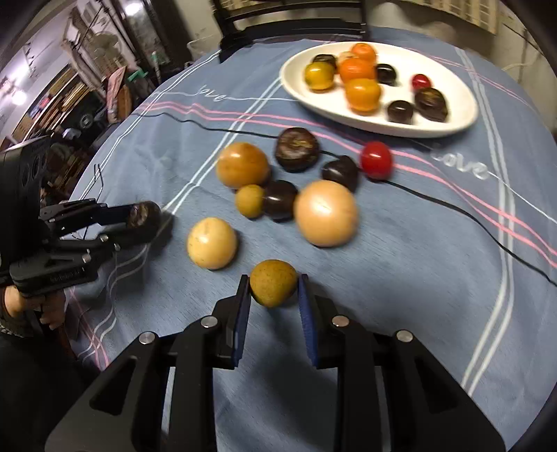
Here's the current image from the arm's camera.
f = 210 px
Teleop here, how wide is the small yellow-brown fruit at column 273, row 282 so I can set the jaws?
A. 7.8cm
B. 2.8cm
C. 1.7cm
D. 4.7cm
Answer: B. 2.8cm
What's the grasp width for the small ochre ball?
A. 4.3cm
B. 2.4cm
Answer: B. 2.4cm
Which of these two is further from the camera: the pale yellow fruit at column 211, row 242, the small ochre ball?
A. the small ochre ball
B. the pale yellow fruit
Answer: A. the small ochre ball
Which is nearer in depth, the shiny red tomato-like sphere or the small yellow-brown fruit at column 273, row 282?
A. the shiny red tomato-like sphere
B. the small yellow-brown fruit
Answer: B. the small yellow-brown fruit
